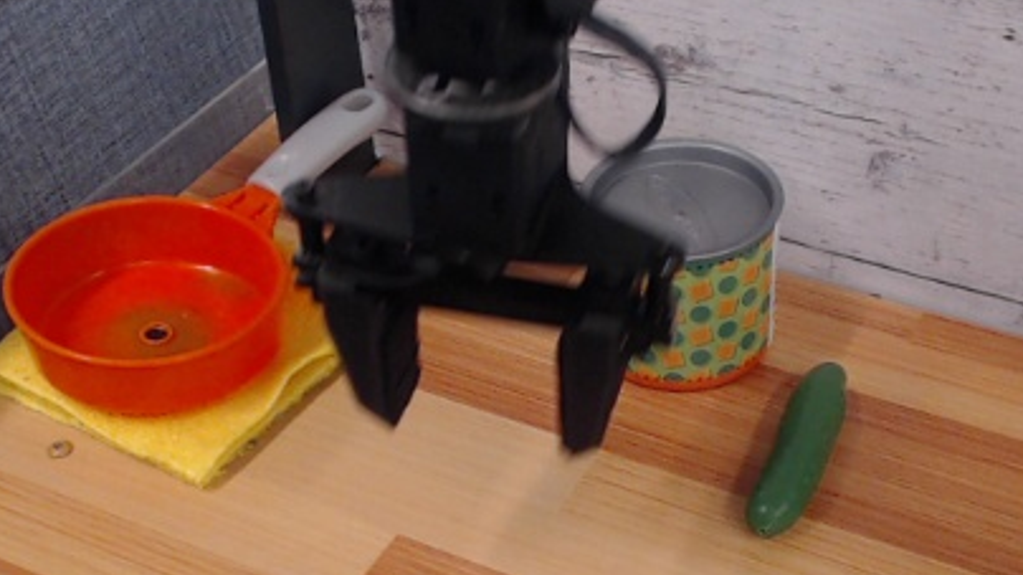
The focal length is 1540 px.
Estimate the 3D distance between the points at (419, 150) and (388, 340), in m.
0.069
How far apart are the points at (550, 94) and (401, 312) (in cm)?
9.4
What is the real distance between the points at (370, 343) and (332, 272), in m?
0.021
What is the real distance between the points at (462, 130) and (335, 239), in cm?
5.9
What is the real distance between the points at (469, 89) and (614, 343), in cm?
7.4
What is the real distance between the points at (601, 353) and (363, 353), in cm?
6.6
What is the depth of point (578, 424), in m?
0.407
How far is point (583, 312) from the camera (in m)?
0.388
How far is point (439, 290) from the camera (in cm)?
39.6
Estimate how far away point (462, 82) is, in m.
0.341
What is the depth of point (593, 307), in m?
0.384
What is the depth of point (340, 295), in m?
0.392
